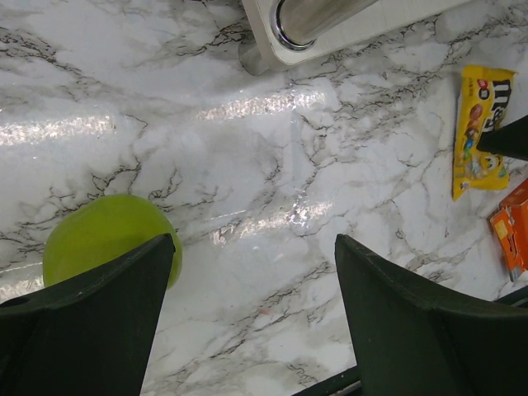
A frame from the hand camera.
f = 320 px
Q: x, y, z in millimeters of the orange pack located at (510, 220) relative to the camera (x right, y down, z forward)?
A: (283, 22, 370)
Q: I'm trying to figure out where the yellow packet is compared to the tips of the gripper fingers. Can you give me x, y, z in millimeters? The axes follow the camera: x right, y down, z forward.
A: (225, -132, 166)
